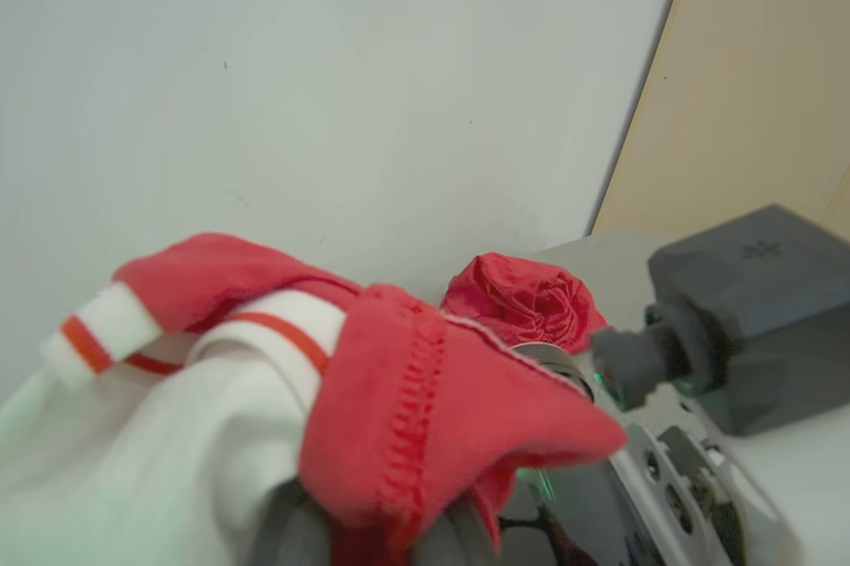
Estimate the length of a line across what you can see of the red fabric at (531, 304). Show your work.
True span ≈ 18.7 cm
Opposite edges: (448, 287), (604, 320)
Span in pixels = sqrt((604 - 448)^2 + (320 - 287)^2) = 159 px
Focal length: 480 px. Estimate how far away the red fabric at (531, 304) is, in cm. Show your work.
Distance = focal length * true span / span in pixels = 480 * 18.7 / 159 = 56.5 cm
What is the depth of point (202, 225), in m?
0.66
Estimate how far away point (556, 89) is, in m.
1.08
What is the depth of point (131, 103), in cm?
53.6
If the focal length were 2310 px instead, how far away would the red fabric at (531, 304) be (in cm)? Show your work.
Distance = focal length * true span / span in pixels = 2310 * 18.7 / 159 = 271.7 cm
